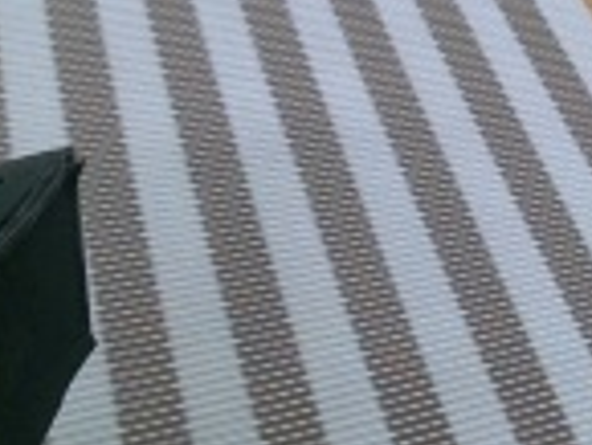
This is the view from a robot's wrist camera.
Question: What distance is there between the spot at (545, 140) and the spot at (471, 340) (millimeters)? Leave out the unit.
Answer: 58

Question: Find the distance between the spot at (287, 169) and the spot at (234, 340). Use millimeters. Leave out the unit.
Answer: 41

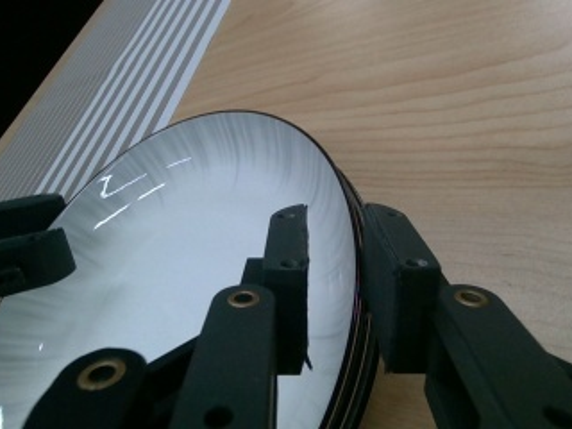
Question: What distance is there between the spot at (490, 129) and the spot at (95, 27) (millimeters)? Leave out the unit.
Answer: 573

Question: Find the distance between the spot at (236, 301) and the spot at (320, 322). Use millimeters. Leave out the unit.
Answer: 58

